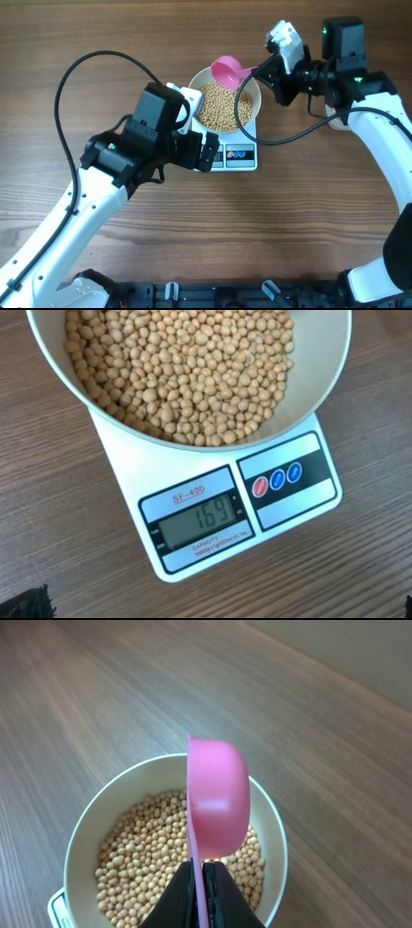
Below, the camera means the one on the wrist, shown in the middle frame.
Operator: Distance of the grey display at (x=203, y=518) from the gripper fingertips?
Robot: 171 mm.
